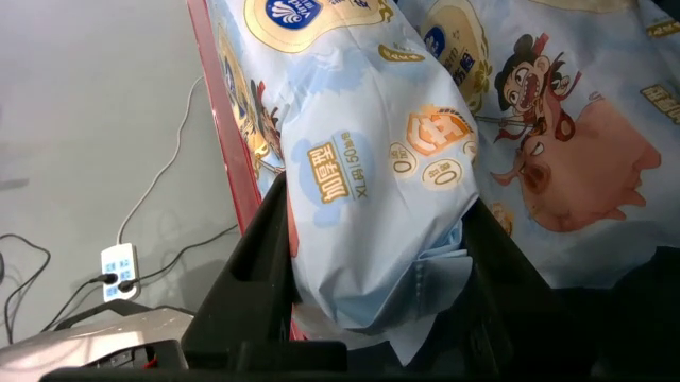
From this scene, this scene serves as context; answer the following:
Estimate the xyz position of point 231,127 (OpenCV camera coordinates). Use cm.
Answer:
(-8.2, -4.8, 26.2)

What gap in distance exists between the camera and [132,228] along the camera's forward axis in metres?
1.089

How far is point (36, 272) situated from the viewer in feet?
3.378

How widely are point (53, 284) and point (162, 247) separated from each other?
1.049ft

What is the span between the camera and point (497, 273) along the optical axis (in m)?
0.084

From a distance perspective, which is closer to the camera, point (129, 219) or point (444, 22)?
point (444, 22)

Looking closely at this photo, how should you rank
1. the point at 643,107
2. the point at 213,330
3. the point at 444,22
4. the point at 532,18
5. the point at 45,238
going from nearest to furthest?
the point at 213,330 → the point at 643,107 → the point at 532,18 → the point at 444,22 → the point at 45,238

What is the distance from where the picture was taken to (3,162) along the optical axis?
48.29 inches

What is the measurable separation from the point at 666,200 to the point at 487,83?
9.1 centimetres

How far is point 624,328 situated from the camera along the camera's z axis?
18.5cm

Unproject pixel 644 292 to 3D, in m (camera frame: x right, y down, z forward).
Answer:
(0.165, 0.055, 0.185)

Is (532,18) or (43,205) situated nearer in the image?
(532,18)

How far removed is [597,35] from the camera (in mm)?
136

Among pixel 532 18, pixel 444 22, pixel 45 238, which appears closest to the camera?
pixel 532 18

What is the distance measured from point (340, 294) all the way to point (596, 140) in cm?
11.4

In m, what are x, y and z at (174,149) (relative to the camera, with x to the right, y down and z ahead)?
(-0.573, -0.146, 1.202)

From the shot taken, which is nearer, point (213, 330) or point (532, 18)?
point (213, 330)

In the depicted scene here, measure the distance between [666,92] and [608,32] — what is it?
36mm

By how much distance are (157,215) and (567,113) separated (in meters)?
1.185

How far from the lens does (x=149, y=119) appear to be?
1.236 metres

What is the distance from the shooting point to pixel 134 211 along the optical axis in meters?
1.111

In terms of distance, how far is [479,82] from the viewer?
179 millimetres

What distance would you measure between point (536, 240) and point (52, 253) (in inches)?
52.59
